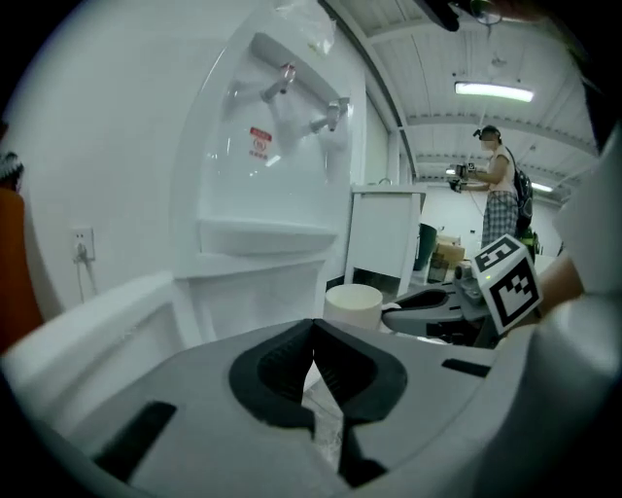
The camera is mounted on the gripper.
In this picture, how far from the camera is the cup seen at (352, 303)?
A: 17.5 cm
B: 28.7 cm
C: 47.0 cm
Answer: A
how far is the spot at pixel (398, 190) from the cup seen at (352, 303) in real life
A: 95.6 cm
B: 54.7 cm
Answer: A
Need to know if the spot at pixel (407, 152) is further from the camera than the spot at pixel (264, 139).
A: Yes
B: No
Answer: A
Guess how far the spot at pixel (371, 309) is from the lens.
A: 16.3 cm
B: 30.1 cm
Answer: A
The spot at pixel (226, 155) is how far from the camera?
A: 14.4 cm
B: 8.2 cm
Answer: A
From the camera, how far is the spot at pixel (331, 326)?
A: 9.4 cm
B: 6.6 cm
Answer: A
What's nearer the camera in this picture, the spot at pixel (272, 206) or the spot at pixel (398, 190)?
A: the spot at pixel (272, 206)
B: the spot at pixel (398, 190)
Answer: A
